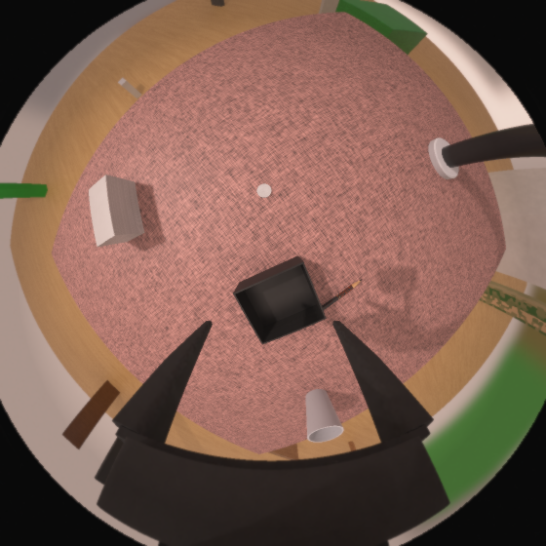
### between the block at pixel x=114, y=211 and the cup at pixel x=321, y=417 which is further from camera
the cup

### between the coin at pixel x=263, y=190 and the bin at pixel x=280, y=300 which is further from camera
the bin

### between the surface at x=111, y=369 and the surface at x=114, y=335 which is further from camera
the surface at x=111, y=369

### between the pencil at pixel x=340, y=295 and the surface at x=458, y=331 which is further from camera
the surface at x=458, y=331

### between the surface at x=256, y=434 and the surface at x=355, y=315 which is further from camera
the surface at x=256, y=434

